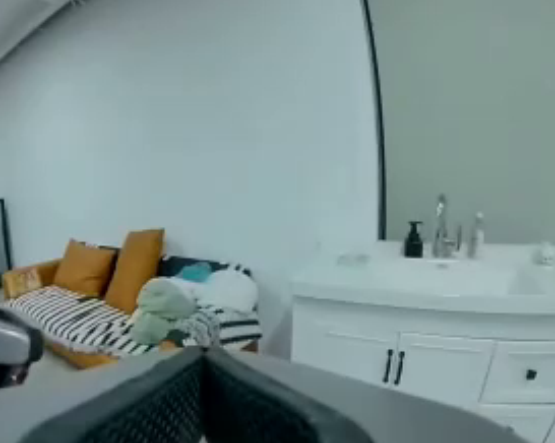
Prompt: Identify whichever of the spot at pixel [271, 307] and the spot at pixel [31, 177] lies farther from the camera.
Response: The spot at pixel [31, 177]

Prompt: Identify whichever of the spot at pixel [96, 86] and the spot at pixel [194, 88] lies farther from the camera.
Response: The spot at pixel [96, 86]

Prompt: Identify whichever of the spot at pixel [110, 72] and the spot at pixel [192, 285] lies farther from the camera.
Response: The spot at pixel [110, 72]

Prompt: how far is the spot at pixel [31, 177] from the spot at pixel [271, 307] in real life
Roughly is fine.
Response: 2.5 m

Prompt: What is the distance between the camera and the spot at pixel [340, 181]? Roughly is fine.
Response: 1.4 m

